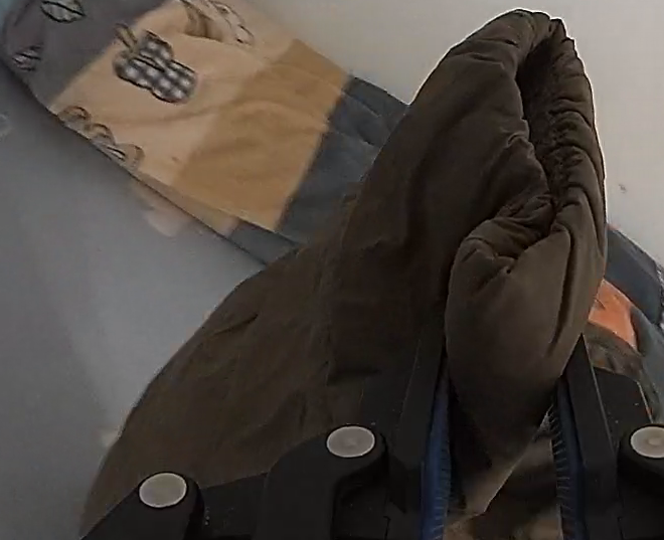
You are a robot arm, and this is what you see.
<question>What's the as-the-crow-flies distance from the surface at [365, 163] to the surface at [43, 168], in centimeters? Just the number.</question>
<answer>37.3</answer>
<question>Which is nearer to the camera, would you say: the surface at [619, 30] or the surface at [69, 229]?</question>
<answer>surface at [69, 229]</answer>
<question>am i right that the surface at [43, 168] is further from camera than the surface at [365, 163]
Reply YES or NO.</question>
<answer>NO</answer>
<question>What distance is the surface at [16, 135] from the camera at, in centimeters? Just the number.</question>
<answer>60.0</answer>
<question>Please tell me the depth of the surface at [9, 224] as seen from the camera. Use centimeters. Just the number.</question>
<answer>53.0</answer>
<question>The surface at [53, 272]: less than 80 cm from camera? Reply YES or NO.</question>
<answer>YES</answer>
